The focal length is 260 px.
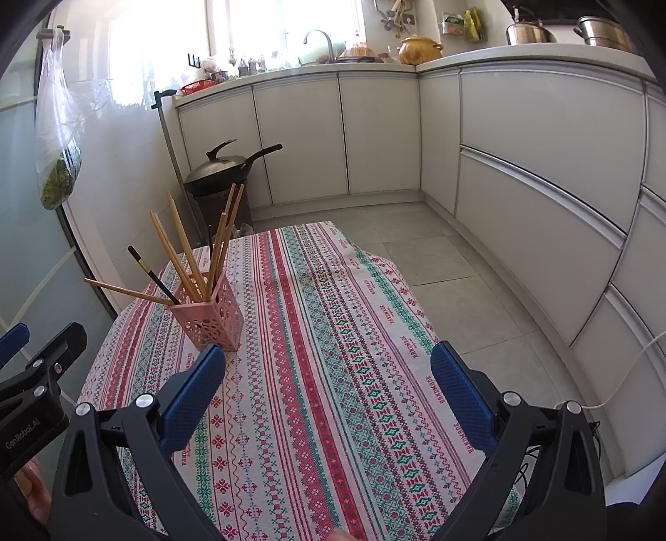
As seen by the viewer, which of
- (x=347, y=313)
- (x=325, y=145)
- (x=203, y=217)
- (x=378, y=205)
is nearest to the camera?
(x=347, y=313)

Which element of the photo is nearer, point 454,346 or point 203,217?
point 454,346

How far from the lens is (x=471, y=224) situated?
34.73 inches

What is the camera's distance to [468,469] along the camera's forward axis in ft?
0.58

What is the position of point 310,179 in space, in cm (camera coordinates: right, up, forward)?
(-9.1, 48.2, 123.6)

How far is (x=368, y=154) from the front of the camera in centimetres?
117.2

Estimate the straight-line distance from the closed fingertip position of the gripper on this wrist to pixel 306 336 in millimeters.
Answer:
237

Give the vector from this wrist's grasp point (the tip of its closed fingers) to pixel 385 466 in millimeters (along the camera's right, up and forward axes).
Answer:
(56, -155, 71)

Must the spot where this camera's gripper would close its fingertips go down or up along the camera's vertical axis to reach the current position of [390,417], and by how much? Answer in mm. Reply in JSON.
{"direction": "down", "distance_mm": 120}

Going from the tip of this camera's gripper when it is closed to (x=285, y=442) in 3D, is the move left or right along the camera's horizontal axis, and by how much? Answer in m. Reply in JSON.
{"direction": "left", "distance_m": 0.048}

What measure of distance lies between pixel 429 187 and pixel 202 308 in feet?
4.00

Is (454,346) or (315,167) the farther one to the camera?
(315,167)

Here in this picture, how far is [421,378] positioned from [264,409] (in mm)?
192

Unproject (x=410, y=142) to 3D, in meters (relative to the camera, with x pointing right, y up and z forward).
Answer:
(0.418, 0.678, 1.139)

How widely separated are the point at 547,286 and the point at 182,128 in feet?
5.26

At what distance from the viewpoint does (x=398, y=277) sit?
0.45 metres

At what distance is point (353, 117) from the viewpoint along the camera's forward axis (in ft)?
3.47

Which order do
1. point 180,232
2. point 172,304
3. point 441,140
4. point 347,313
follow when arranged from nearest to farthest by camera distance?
1. point 172,304
2. point 180,232
3. point 347,313
4. point 441,140

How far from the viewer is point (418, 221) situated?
3.893ft

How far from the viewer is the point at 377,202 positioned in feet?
4.40

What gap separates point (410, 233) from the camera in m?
1.09

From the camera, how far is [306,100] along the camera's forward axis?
988 millimetres

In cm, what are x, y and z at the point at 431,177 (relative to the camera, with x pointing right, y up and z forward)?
(51.2, 48.3, 113.7)

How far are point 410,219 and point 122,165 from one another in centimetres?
126.0

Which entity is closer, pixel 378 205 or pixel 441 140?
pixel 441 140

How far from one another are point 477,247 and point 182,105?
4.957 ft

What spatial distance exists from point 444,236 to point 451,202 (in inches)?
6.15
